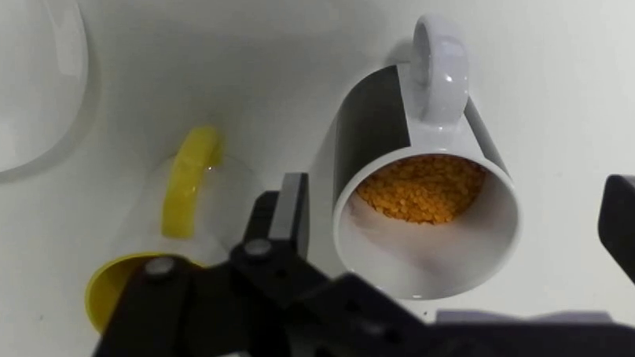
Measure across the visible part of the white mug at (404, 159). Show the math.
True size ~ 12.7 cm
Endpoints: (373, 72), (453, 294)
Size in pixels = sqrt((453 - 373)**2 + (294 - 72)**2) = 236 px
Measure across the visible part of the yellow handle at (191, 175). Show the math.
True size ~ 6.5 cm
Endpoints: (168, 236), (210, 126)
Size in pixels = sqrt((210 - 168)**2 + (236 - 126)**2) = 118 px
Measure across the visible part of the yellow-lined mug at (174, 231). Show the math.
True size ~ 12.0 cm
Endpoints: (90, 321), (239, 162)
Size in pixels = sqrt((239 - 90)**2 + (321 - 162)**2) = 218 px
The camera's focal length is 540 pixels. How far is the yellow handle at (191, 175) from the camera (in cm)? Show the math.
Distance from the camera = focal length * true size / size in pixels = 540 * 6.5 / 118 = 29.7 cm
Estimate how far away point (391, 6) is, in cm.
29.6
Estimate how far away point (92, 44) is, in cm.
30.6
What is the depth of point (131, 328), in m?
0.090
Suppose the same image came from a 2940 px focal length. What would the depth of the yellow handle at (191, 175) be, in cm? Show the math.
Distance from the camera = focal length * true size / size in pixels = 2940 * 6.5 / 118 = 161.9 cm
